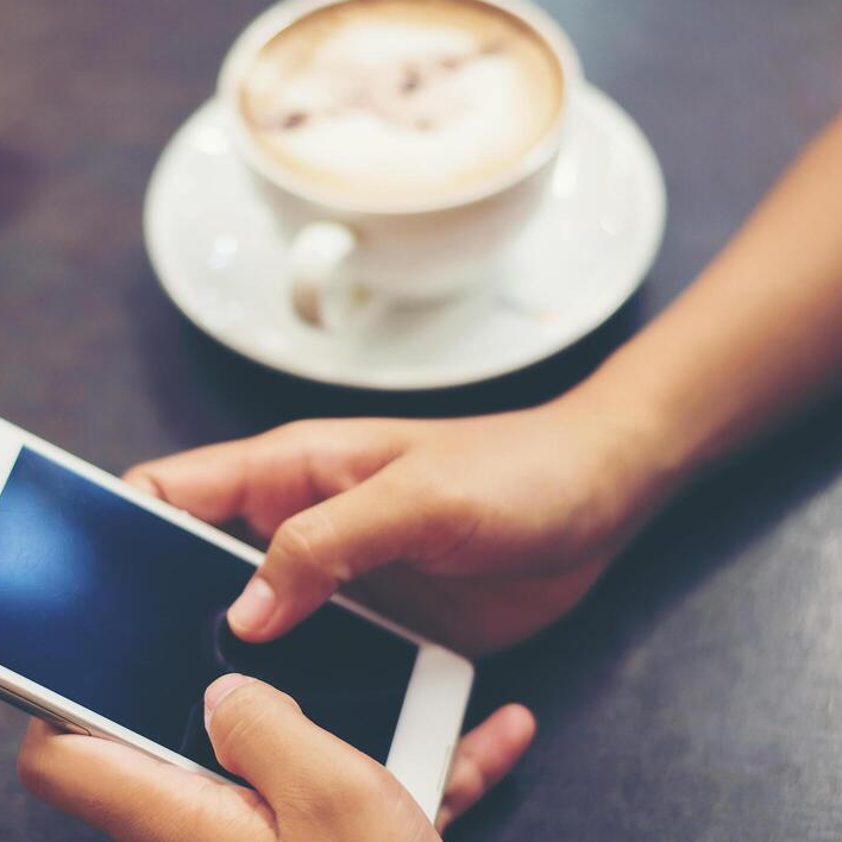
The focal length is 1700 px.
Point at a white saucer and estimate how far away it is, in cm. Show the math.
Location: (421, 338)
Edges: (155, 271), (655, 255)
Size in the image = sqrt((655 - 155)^2 + (271 - 255)^2) = 500 px
Physical size: about 14.3 cm
Distance from the camera = focal length * physical size / size in the image = 1700 * 14.3 / 500 = 48.6 cm
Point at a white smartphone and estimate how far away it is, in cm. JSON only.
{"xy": [132, 616], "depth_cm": 39.7}
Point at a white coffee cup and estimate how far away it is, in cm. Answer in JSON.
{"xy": [402, 233], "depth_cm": 44.4}
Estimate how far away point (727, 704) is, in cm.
41.2
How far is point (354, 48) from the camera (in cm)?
48.9
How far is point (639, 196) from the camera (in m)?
0.489
